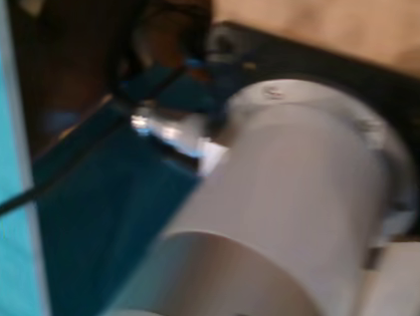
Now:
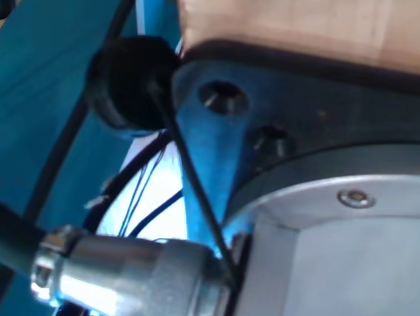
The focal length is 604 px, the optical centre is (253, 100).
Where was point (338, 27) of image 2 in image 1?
[270, 16]
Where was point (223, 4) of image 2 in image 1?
[230, 3]
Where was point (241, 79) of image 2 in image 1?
[233, 36]
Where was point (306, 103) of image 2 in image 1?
[256, 49]
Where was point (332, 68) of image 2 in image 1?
[268, 34]
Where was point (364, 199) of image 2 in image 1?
[278, 94]
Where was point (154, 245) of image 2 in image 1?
[186, 111]
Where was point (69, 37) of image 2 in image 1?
hidden
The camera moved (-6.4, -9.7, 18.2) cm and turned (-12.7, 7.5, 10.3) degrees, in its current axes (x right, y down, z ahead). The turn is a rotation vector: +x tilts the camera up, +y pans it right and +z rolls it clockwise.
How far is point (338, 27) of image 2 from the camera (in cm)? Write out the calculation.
Same point in image 1: (270, 16)
Lens distortion: small
With the camera's turn undone = (270, 16) rotated by (12.7, -7.5, -10.3) degrees = (161, -122)
Parallax in x = 161 - 338 = -177 px
Pixels from centre = 161 - 253 = -92 px
Depth = (focal length · move right - pixels from centre · move ahead) / parallax = (604 · (-6.4) - (-92) · 18.2) / (-177) = (-3865.6 - (-1674.4)) / (-177) = -2191.2 / (-177) = 12.4 cm
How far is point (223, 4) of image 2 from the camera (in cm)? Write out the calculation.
Same point in image 1: (230, 3)
Lens distortion: small
With the camera's turn undone = (230, 3) rotated by (12.7, -7.5, -10.3) degrees = (115, -130)
Parallax in y = -130 - 4 = -134 px
Pixels from centre = -130 - 100 = -230 px
Depth = (focal length · move down - pixels from centre · move ahead) / parallax = (604 · (-9.7) - (-230) · 18.2) / (-134) = (-5858.8 - (-4186)) / (-134) = -1672.8 / (-134) = 12.5 cm
